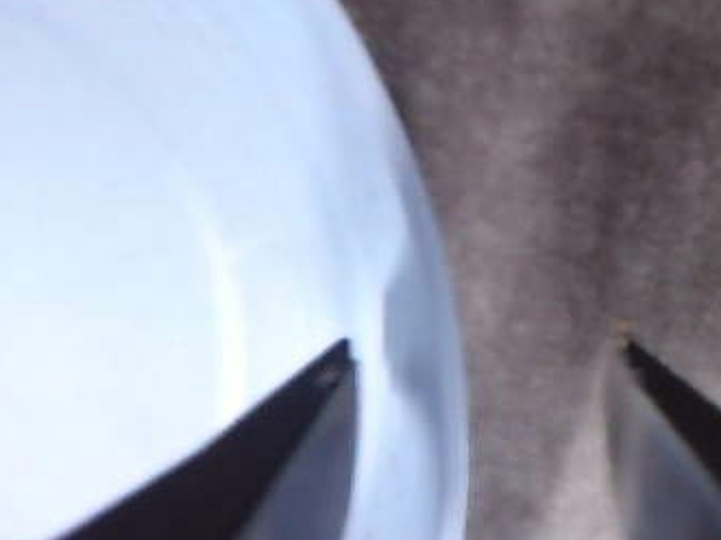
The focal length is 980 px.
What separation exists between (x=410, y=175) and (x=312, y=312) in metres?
0.034

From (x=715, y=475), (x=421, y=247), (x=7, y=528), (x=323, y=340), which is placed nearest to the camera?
(x=715, y=475)

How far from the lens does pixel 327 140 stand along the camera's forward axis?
5.11 inches

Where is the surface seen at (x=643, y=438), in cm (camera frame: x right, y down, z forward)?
(3.2, 1.9, 11.1)

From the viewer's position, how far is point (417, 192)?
117 millimetres

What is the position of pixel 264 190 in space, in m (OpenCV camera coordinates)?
(-0.014, -0.011, 0.141)

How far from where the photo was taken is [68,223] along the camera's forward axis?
0.521 ft

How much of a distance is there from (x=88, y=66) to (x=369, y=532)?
78mm

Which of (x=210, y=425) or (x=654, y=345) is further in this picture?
(x=210, y=425)

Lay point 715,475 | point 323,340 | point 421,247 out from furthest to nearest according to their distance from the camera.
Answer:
point 323,340
point 421,247
point 715,475

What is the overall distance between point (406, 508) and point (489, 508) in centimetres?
2.5

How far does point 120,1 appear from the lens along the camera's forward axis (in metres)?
0.141

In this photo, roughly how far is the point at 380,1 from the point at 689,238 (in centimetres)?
5.4

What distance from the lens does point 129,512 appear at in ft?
0.300

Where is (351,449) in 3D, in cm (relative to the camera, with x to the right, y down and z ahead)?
(-0.1, 2.2, 12.5)

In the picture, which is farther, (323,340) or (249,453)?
(323,340)

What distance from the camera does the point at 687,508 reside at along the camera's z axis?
9.8 cm

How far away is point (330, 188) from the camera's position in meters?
0.134

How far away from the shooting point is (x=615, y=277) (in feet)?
0.438

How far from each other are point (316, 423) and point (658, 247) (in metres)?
0.054

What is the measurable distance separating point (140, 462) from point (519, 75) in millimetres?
86

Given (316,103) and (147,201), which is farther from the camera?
(147,201)

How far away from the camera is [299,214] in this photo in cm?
14.0
